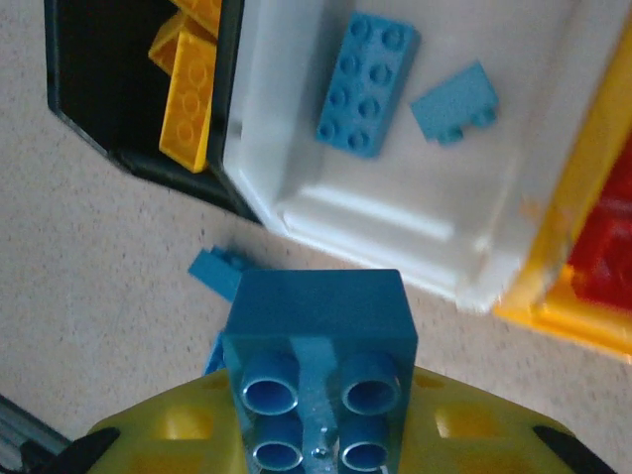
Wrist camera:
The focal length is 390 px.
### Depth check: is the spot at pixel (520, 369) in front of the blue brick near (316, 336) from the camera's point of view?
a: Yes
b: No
b

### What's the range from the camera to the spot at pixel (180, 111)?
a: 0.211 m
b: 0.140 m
a

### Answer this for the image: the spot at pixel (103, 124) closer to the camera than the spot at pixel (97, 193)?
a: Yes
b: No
a

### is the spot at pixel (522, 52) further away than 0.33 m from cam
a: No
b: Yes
a

